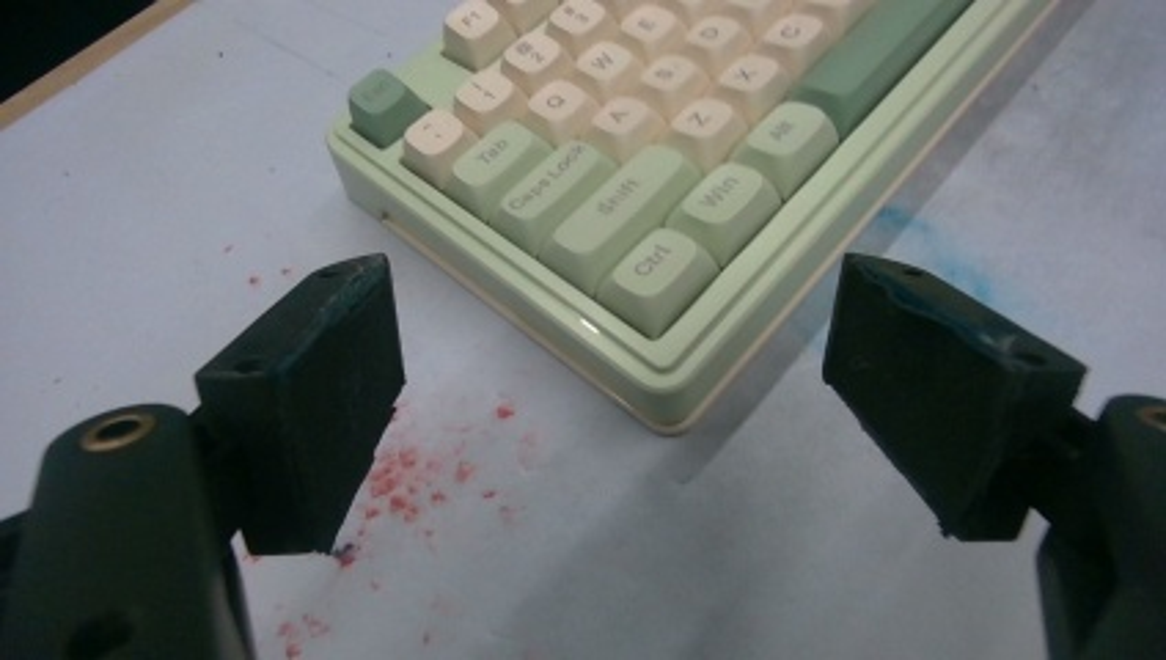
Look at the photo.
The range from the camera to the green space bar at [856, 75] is 144 millimetres.
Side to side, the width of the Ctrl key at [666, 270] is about 22 millimetres.
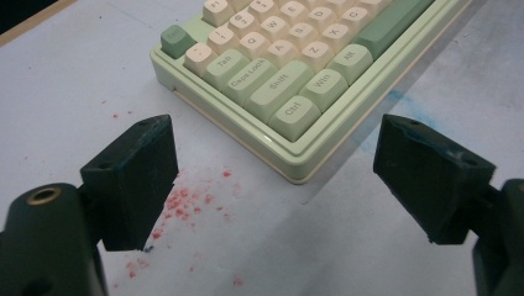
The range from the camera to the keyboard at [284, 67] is 152 millimetres.
